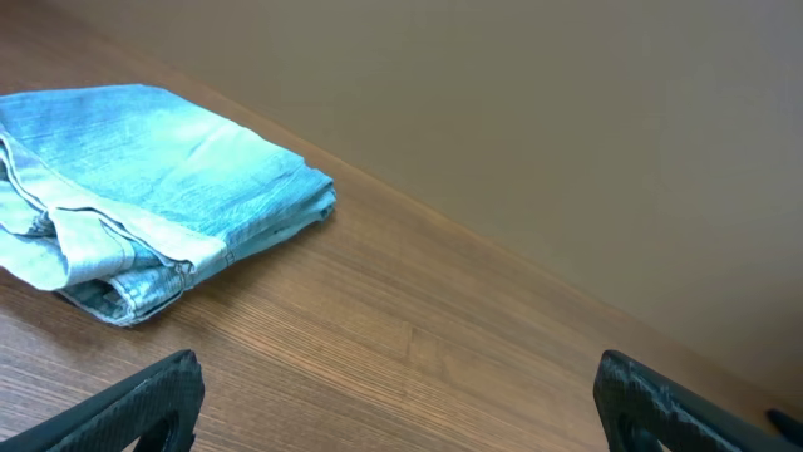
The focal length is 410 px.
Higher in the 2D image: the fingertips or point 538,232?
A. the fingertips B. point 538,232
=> B
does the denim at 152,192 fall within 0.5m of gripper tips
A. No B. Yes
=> B
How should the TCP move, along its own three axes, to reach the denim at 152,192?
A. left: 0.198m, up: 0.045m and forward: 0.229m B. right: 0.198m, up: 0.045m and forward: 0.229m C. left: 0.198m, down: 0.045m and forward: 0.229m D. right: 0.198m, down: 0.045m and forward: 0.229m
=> C
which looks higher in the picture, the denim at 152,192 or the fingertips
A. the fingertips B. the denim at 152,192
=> B
